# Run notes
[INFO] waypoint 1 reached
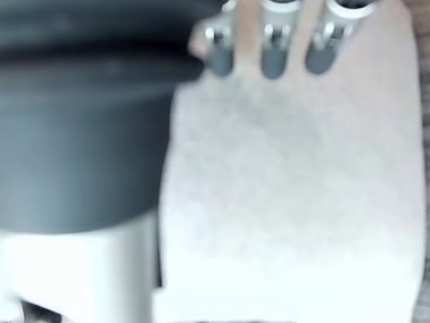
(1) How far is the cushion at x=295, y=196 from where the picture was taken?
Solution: 7.9in
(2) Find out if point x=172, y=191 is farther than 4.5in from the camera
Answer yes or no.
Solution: yes
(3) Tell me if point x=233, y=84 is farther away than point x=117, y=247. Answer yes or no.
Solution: yes
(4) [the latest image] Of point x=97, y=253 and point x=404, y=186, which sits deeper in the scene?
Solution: point x=404, y=186
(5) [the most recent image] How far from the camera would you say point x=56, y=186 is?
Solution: 2.6in
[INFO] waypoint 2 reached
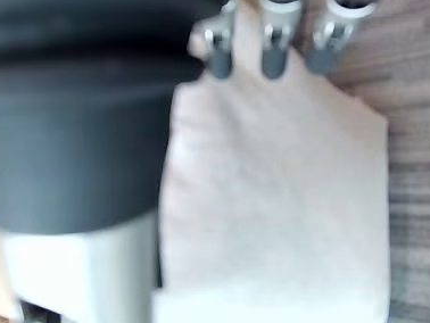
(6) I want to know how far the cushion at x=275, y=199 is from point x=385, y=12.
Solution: 18.8in
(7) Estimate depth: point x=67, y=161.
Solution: 2.2in
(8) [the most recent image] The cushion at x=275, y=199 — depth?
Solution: 13.1in
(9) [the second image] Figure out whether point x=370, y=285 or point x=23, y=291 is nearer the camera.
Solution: point x=23, y=291
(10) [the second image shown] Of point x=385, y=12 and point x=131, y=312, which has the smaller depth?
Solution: point x=131, y=312
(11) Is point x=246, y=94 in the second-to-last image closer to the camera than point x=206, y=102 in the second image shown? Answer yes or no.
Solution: yes
